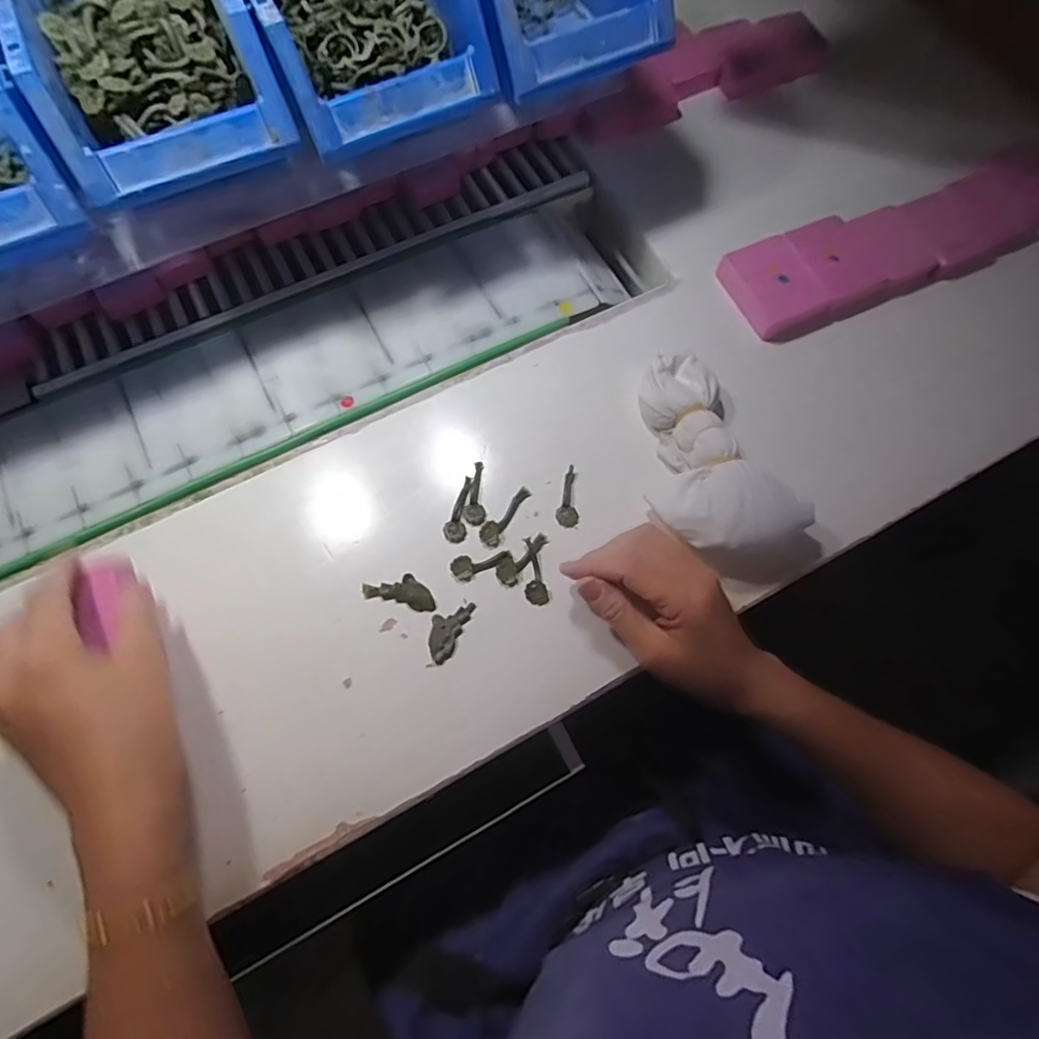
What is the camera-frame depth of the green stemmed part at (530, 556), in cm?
39.2
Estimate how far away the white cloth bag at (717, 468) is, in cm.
39.9
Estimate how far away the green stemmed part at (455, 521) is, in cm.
40.3
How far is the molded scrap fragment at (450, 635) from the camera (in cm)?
37.5
